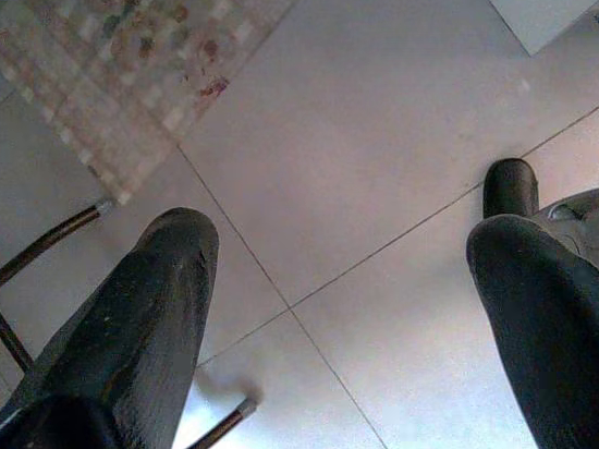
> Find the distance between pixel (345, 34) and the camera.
62.9 centimetres
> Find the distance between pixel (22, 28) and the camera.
75.7 centimetres
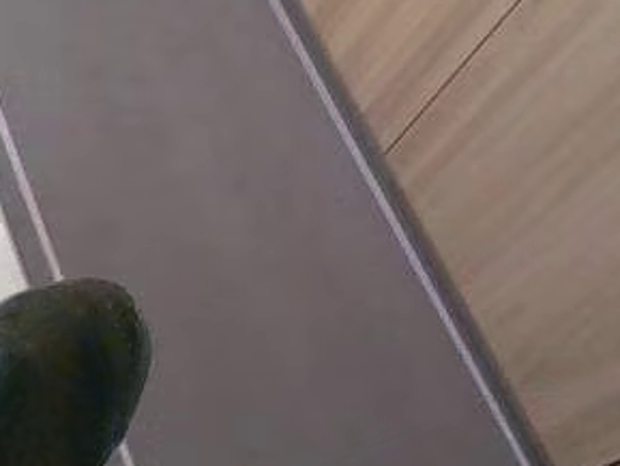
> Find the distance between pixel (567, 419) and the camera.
87.0 centimetres
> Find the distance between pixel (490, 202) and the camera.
90.8 centimetres
